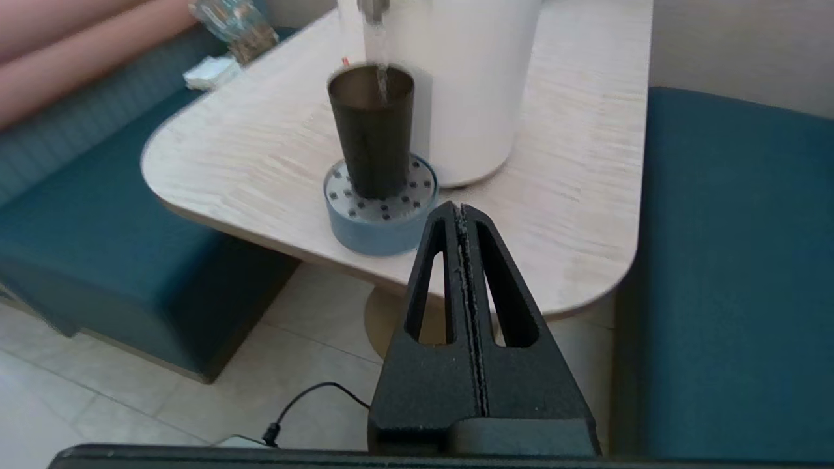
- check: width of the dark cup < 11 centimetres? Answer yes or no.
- yes
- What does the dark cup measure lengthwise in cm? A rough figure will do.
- 13 centimetres
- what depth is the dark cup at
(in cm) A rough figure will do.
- 35 centimetres
